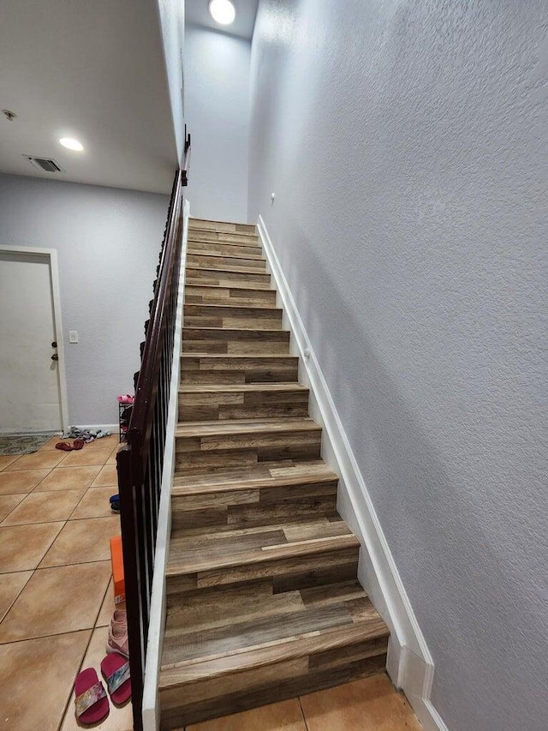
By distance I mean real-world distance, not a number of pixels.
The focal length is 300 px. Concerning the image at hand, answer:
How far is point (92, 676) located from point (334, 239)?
2.28m

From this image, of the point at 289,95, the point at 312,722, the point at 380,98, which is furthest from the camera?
the point at 289,95

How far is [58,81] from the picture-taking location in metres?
1.82

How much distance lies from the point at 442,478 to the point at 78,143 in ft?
11.2

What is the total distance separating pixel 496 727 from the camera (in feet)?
2.59

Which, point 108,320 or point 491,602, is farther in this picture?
point 108,320

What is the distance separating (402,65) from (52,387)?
3928 millimetres

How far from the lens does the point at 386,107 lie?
1.31m

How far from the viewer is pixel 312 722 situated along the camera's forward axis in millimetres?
1010

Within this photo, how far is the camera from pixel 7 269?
3.05 m

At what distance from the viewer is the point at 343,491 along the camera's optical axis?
1532 mm

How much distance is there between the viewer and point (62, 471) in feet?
8.44

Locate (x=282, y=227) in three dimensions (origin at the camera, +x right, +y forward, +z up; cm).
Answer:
(8, 288, 133)

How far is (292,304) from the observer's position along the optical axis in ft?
8.16

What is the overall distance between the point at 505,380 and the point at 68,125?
3169 mm

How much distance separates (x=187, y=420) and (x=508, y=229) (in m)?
1.72

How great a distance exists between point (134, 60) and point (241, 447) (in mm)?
2297

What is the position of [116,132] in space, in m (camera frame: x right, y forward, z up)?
(-1.22, 2.32, 1.82)

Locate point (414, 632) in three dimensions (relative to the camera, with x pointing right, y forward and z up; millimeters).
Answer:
(500, 1058, -945)

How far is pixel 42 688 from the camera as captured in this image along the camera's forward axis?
107cm

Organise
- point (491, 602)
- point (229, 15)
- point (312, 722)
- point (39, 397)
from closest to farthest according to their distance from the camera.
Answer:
1. point (491, 602)
2. point (312, 722)
3. point (39, 397)
4. point (229, 15)

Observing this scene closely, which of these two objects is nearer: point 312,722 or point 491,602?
point 491,602

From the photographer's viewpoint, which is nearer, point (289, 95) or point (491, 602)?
point (491, 602)
